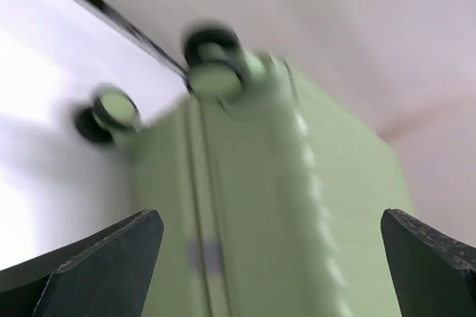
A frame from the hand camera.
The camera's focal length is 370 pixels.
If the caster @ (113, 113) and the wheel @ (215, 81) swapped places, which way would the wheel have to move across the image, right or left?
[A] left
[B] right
A
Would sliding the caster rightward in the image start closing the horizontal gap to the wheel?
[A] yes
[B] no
A
